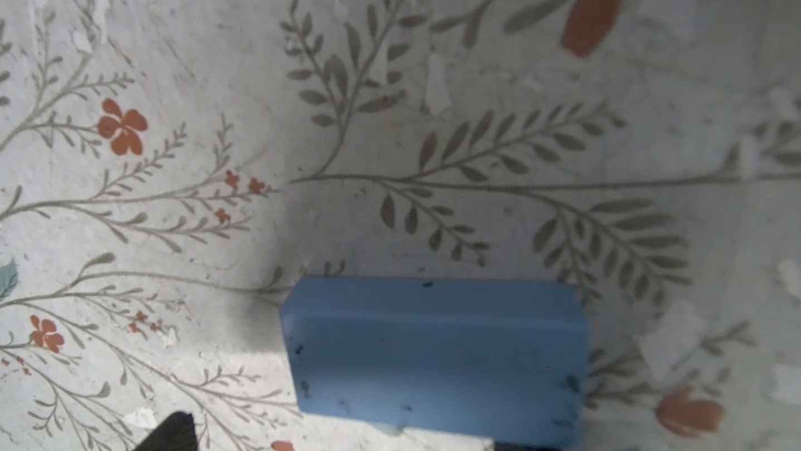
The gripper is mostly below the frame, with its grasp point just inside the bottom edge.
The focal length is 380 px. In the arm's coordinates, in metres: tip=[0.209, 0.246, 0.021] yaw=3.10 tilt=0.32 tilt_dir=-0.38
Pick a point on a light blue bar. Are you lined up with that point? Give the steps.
Light blue bar: pixel (436, 356)
Spot straight below the gripper: (355, 394)
Gap right in the picture: about 0.020 m
Gap up in the picture: about 0.029 m
Picture right, in the arm's axes = (cos(yaw), sin(yaw)) = (cos(3.10), sin(3.10)) = (-0.999, 0.042)
Picture up, in the arm's axes = (-sin(yaw), cos(yaw)) = (-0.042, -0.999)
Move = gap right * picture right + gap up * picture up = 0.020 * (-0.999, 0.042) + 0.029 * (-0.042, -0.999) = (-0.021, -0.028) m
Goal = tip + move = (0.209, 0.246) + (-0.021, -0.028) = (0.188, 0.218) m
Distance to move = sqrt((-0.021)^2 + (-0.028)^2) = 0.035 m
Lined up (within 0.02 m)? 0.035 >= 0.02, so no
